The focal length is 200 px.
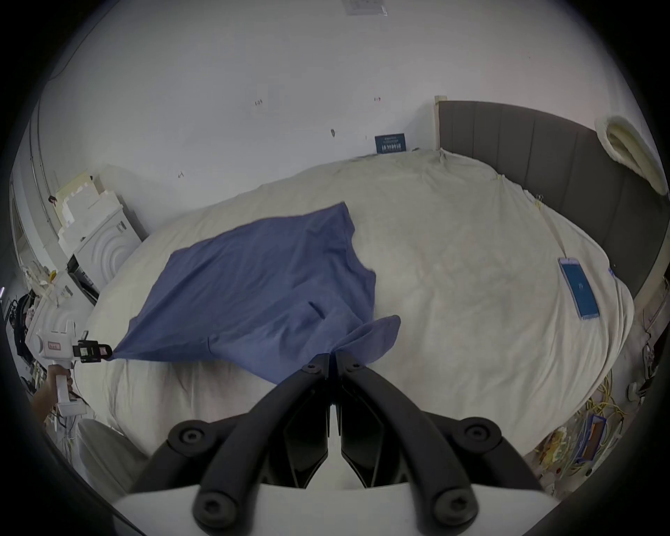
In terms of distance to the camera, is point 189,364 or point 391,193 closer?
point 189,364

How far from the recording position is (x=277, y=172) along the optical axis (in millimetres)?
1011

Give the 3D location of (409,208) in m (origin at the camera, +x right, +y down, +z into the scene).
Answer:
(0.188, -0.153, 0.468)

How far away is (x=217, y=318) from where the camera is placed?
333 millimetres

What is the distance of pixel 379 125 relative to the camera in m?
0.880

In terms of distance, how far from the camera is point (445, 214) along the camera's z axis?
42.2cm

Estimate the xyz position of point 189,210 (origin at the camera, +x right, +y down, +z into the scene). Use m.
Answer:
(-0.992, -0.392, 1.079)

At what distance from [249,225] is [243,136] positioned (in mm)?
701

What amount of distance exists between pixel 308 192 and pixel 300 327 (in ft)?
1.840

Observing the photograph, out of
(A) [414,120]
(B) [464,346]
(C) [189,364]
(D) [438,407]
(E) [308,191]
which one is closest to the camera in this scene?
(D) [438,407]

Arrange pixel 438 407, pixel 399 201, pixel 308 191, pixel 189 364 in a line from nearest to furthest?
pixel 438 407, pixel 189 364, pixel 399 201, pixel 308 191

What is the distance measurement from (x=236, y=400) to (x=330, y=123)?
1152 mm

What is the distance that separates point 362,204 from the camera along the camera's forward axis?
20.84 inches

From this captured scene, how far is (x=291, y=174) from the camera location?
3.376ft

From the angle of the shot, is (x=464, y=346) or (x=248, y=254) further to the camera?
(x=248, y=254)

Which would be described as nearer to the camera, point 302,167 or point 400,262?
point 400,262

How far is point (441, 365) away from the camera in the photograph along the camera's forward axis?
0.692 feet

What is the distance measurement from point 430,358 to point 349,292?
0.516ft

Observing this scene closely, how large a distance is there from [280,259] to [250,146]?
2.881 ft

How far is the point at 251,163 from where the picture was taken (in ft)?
3.134

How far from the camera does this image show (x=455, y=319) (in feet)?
0.820

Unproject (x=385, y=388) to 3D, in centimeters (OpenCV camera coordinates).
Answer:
(1.9, 4.7, 6.7)

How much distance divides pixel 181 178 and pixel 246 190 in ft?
1.555
